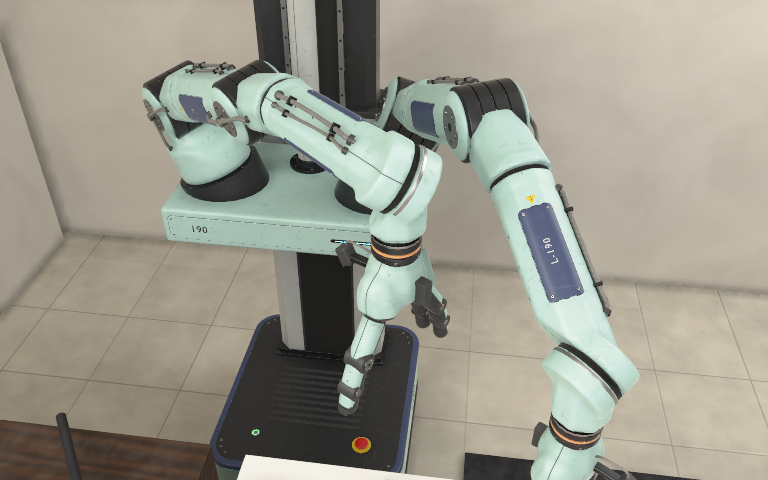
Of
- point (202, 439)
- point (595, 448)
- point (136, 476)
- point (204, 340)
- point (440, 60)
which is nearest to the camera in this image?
point (595, 448)

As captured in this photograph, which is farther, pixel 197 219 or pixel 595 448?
pixel 197 219

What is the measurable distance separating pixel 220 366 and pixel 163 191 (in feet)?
2.582

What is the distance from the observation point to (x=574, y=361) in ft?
2.447

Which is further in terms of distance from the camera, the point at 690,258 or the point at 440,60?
the point at 690,258

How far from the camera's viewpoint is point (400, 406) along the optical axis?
6.105 ft

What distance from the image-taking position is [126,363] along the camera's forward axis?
7.641ft

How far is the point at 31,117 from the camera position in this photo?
260.6cm

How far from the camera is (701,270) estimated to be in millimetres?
2606

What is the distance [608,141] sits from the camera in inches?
92.65

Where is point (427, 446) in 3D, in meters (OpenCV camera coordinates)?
(0.127, 0.602, 2.073)

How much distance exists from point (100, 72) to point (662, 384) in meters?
2.147

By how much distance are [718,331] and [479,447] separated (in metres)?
1.009

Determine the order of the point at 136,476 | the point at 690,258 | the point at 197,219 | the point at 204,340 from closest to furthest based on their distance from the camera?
the point at 136,476 < the point at 197,219 < the point at 204,340 < the point at 690,258

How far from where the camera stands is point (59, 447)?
3.930 feet

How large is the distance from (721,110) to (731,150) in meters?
0.154

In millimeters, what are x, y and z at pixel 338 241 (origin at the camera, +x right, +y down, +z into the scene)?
(-88, 3, 1373)

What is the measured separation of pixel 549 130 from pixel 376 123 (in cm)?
119.0

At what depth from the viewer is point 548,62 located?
2.223 metres

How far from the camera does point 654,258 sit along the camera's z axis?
2.603 metres

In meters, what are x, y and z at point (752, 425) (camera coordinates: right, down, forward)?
(1.110, 0.559, 2.142)

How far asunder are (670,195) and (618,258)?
311 millimetres

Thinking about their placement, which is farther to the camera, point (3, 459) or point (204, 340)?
point (204, 340)
